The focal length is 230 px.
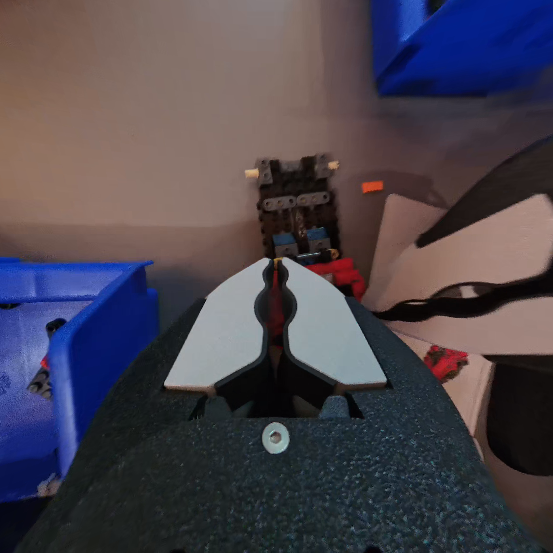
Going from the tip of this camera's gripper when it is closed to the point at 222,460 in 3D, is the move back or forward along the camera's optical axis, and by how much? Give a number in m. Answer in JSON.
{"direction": "back", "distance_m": 0.097}

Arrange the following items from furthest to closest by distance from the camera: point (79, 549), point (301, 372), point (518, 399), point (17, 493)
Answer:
1. point (518, 399)
2. point (17, 493)
3. point (301, 372)
4. point (79, 549)

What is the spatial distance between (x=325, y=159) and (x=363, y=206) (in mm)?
45

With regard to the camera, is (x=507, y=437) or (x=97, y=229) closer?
(x=97, y=229)

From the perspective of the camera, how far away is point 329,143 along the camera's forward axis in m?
0.170

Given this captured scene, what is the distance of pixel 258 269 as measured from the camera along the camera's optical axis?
115 mm

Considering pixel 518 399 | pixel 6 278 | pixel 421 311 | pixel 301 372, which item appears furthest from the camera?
pixel 518 399

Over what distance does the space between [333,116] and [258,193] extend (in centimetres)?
8.0

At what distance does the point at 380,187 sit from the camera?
17.5 cm

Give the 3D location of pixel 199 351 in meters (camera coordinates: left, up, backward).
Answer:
(0.025, -0.024, -0.074)

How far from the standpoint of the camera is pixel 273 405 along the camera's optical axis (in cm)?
17.3

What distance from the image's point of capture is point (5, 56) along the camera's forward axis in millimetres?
136

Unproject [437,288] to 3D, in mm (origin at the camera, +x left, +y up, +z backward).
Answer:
(-74, -5, -106)

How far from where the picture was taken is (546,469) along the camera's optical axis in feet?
0.657

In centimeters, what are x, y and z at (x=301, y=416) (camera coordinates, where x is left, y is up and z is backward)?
(-1.9, -10.6, -17.6)

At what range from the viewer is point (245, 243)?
165mm

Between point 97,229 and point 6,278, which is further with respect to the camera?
point 97,229

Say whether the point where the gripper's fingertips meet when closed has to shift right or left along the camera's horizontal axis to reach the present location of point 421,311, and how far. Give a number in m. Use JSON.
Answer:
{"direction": "right", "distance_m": 0.078}

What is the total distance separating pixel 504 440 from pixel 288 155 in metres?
0.297

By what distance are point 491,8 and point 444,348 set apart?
20.6 centimetres

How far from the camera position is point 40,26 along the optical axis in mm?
137

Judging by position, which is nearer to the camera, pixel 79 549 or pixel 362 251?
pixel 79 549

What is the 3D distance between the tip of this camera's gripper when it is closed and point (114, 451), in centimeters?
11.0

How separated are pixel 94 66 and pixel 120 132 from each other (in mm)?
40

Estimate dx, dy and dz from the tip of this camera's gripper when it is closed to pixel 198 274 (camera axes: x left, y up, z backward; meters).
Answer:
(0.054, -0.008, -0.018)

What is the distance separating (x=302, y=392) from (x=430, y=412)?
0.034 meters

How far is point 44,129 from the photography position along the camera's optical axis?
5.56 inches
